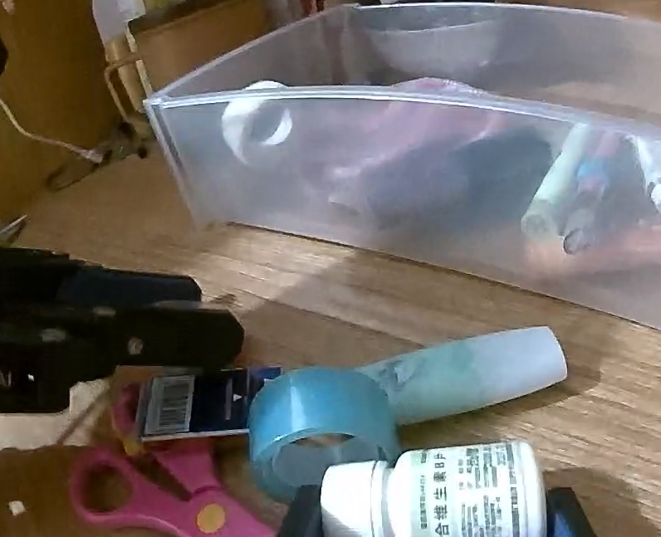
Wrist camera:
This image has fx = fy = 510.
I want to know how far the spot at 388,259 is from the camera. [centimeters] About 21.5 centimeters
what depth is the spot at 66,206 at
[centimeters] About 39.1 centimeters
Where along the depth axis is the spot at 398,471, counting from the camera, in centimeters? About 10.6 centimeters
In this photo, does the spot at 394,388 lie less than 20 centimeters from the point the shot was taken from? Yes
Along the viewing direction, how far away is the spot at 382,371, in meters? About 0.150 meters
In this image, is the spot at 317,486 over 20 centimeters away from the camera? No
